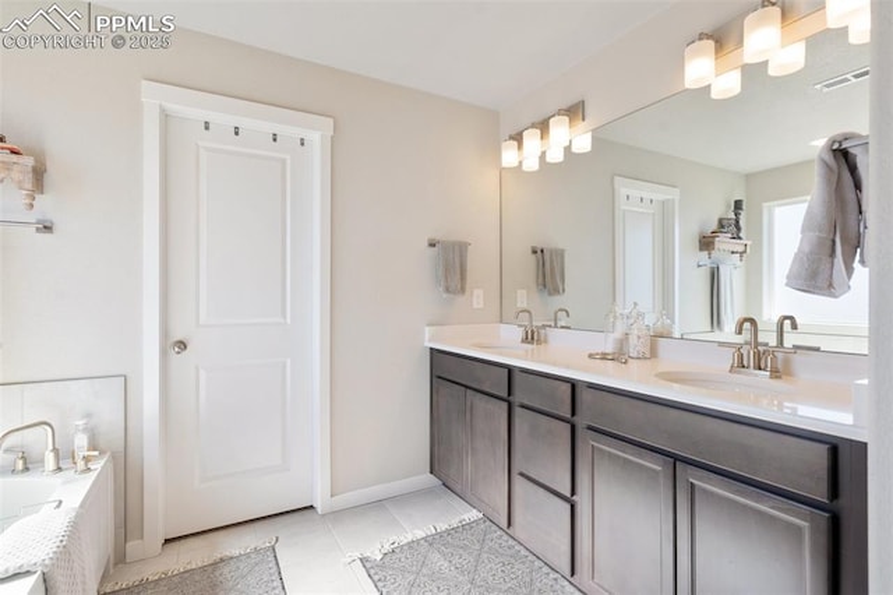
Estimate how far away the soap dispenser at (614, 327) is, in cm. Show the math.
Endpoints: (616, 304), (614, 357)
Actual size ≈ 25.4 cm
Size in pixels = √((616 - 614)² + (357 - 304)²) = 53 px
Focal length ≈ 430 px
Distance from the camera = focal length · actual size / size in pixels = 430 · 25.4 / 53 = 206.1 cm
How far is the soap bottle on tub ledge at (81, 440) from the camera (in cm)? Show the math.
Endpoints: (76, 420), (76, 463)
Actual size ≈ 17.3 cm
Size in pixels = 463 - 420 = 43 px
Distance from the camera = focal length · actual size / size in pixels = 430 · 17.3 / 43 = 173.0 cm
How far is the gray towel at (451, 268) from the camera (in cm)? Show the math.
Endpoints: (453, 240), (449, 295)
Actual size ≈ 34.0 cm
Size in pixels = √((453 - 449)² + (295 - 240)²) = 55 px
Distance from the camera = focal length · actual size / size in pixels = 430 · 34.0 / 55 = 265.8 cm
